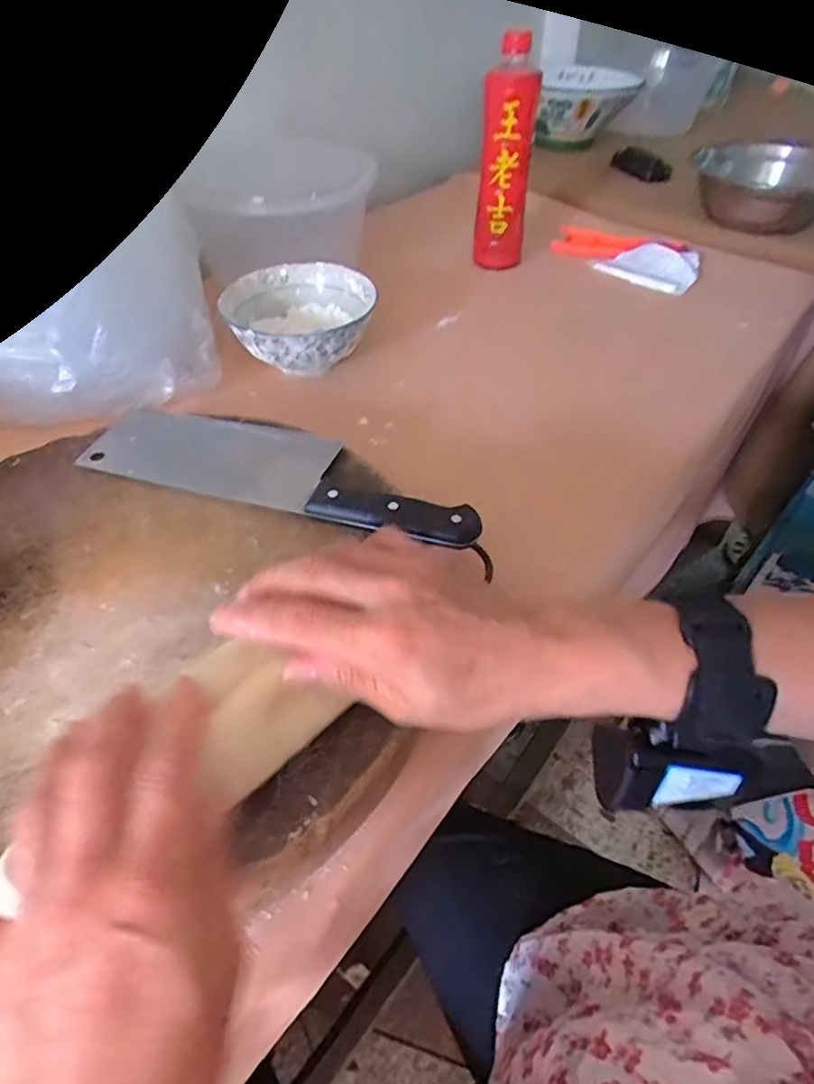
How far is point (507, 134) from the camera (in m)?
0.65
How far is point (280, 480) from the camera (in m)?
0.41
